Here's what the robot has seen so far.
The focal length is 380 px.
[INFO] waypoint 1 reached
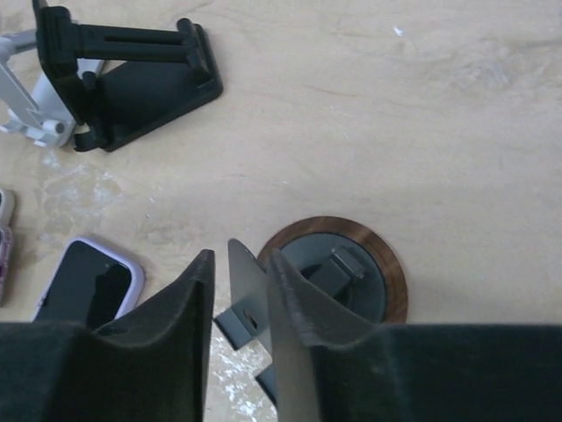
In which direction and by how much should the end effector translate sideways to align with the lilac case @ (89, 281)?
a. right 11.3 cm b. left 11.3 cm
b. left 11.3 cm

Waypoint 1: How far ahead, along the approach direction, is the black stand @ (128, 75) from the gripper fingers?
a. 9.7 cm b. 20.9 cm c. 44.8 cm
b. 20.9 cm

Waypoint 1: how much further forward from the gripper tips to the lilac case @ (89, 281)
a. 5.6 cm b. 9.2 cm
a. 5.6 cm

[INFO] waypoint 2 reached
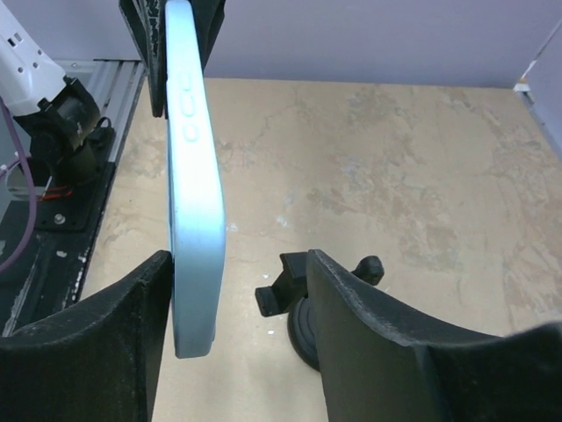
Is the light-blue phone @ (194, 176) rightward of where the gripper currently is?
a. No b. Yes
a. No

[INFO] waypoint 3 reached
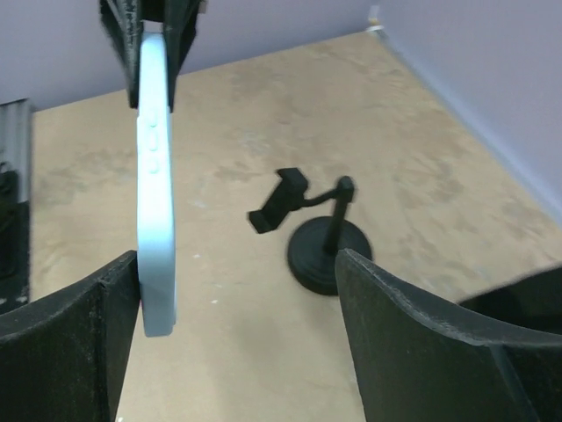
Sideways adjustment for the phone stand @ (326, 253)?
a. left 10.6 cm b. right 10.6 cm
b. right 10.6 cm

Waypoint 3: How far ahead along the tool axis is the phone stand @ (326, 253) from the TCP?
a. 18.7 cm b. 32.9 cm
a. 18.7 cm

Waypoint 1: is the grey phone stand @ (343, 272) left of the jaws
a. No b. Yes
a. No

